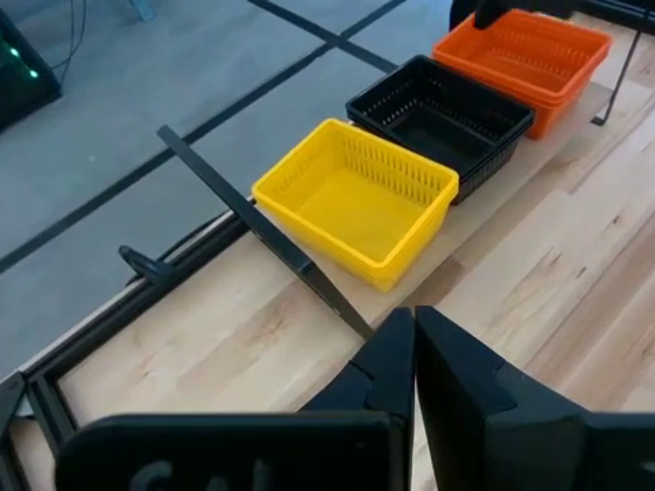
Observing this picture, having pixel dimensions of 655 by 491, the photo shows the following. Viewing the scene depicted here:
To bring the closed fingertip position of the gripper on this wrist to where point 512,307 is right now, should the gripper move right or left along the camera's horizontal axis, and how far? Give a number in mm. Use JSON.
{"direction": "right", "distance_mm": 159}

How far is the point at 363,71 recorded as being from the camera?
6.841 feet

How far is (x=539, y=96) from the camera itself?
41.1 centimetres

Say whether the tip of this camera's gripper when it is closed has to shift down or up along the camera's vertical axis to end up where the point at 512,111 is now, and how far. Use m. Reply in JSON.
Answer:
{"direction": "up", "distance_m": 0.151}

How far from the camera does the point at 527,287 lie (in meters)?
0.420

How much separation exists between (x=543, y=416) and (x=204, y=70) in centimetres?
255.5

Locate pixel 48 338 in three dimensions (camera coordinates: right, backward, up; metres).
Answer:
(-0.944, -1.586, -0.319)

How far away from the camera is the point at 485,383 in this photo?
64mm

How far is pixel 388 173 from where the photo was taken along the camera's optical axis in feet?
1.425

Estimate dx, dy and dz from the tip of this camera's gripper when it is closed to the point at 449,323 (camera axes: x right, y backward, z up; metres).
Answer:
(0.005, 0.016, 0.004)

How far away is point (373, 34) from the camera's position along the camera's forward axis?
224.4 cm

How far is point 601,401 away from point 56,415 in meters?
0.494

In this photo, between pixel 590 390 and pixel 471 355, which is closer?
pixel 471 355

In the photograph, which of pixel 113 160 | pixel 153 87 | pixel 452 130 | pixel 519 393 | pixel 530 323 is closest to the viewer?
pixel 519 393

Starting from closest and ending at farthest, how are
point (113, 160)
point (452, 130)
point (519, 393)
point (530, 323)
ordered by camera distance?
1. point (519, 393)
2. point (530, 323)
3. point (452, 130)
4. point (113, 160)

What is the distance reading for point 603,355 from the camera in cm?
36.9

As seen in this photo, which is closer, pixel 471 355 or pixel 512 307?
pixel 471 355

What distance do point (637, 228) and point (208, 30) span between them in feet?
8.670

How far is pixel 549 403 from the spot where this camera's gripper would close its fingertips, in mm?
51

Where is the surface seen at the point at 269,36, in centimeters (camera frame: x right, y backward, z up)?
(-30.4, -241.3, 112.4)

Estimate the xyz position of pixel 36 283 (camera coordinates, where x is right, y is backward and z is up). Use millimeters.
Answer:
(-1082, -1749, -141)

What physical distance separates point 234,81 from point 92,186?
2.685ft

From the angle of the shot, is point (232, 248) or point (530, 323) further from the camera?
point (232, 248)

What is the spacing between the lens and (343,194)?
46.2 cm

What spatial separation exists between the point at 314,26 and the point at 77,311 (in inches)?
70.60

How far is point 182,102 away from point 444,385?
236.6 cm

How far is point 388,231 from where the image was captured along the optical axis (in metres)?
0.428
